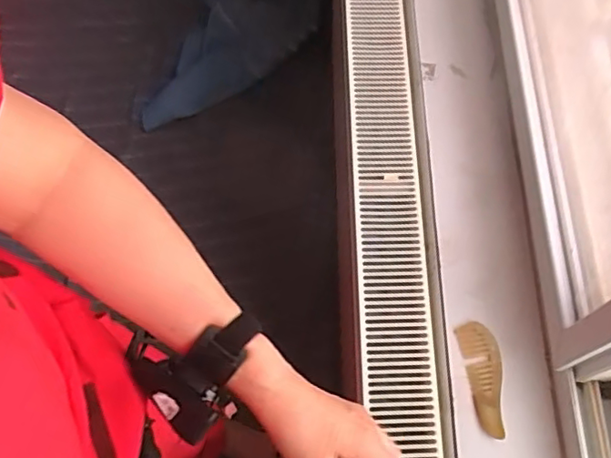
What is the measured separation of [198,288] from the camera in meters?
0.410

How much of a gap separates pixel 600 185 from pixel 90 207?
21.12 inches

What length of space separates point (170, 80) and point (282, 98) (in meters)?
0.277

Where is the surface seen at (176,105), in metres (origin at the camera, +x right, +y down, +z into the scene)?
(-0.311, -0.301, 1.460)

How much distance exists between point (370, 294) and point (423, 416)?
17.8 centimetres

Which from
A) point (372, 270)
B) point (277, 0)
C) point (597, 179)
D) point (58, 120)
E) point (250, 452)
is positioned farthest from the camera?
point (277, 0)

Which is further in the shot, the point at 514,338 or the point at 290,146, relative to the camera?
the point at 290,146

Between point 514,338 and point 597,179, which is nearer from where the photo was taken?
point 597,179

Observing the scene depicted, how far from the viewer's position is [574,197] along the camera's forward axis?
2.236 ft

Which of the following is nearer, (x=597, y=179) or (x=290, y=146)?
(x=597, y=179)

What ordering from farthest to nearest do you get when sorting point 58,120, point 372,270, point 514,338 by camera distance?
1. point 372,270
2. point 514,338
3. point 58,120

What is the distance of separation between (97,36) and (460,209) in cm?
118.3

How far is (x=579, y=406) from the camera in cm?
65.2

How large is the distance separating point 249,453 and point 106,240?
96.0 cm

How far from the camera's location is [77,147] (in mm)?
394

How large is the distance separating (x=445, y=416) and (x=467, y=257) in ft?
0.704

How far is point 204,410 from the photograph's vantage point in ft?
1.391

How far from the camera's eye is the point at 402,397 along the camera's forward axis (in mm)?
728

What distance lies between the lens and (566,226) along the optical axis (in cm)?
68.9

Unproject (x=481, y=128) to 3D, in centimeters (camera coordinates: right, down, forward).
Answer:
(26.0, -14.7, 84.1)

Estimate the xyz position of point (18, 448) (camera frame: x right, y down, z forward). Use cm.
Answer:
(-13.8, 10.6, 29.3)

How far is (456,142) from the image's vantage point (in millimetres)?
872

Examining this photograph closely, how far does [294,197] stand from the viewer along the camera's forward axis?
55.88 inches
